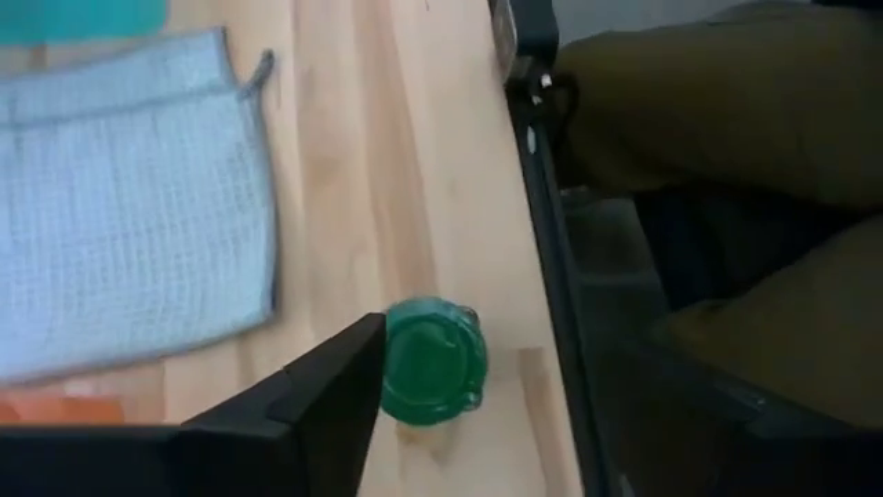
In end-effector coordinates, the vertical delta from the gripper's pointing axis to the green-topped jar at pixel (431, 362) is 3.4 cm down.
The lateral offset of the green-topped jar at pixel (431, 362) from the gripper fingertips is 1.5 cm to the left.
Along the tool axis, the green-topped jar at pixel (431, 362) sits beyond the tool tip by 3.7 cm.
